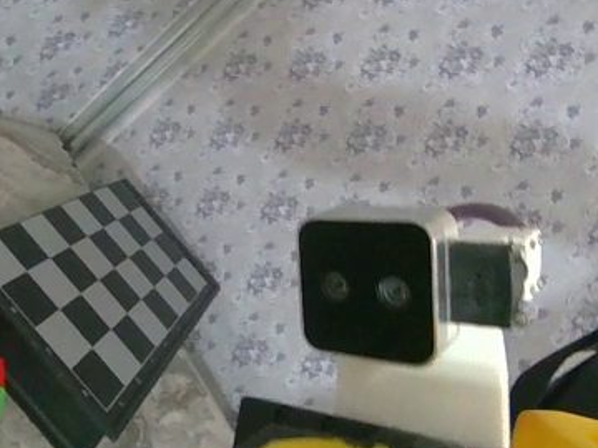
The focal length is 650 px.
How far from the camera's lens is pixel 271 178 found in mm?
788

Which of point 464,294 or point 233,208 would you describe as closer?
point 464,294

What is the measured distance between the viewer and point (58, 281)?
1.703 ft

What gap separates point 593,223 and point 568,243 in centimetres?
3.0

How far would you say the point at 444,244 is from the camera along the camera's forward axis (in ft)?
0.58

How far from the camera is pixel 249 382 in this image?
2.546 ft

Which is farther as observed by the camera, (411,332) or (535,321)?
(535,321)

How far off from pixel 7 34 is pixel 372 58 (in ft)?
1.32

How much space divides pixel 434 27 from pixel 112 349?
0.49 meters

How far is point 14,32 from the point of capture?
648 mm

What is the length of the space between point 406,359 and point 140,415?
1.450 feet

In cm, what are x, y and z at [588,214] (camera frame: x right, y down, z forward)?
(28.5, -1.0, 68.1)

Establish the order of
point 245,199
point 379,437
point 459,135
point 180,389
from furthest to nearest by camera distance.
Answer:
point 245,199 → point 459,135 → point 180,389 → point 379,437

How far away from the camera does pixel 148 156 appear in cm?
84.1

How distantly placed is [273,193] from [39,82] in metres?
0.31

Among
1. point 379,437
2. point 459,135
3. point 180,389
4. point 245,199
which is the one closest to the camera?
point 379,437

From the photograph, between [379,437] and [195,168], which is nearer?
[379,437]

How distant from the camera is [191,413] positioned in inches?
25.36

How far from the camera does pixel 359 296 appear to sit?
0.19m

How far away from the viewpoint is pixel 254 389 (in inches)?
30.48

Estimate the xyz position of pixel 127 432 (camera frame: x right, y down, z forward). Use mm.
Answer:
(-145, 175, 538)

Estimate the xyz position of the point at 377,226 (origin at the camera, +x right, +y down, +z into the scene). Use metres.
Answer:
(0.021, 0.001, 0.182)

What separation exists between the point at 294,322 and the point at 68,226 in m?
0.29
